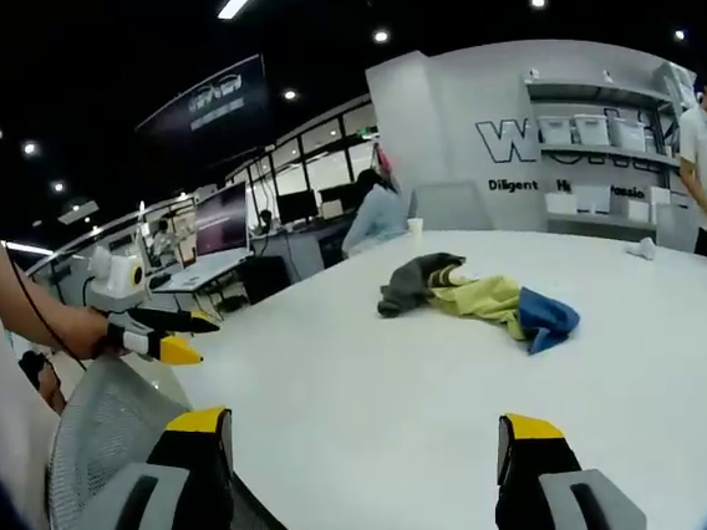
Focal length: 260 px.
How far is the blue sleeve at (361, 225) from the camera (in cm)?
228.8
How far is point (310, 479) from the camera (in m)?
0.205
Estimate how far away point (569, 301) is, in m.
0.386
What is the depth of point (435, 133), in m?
2.265
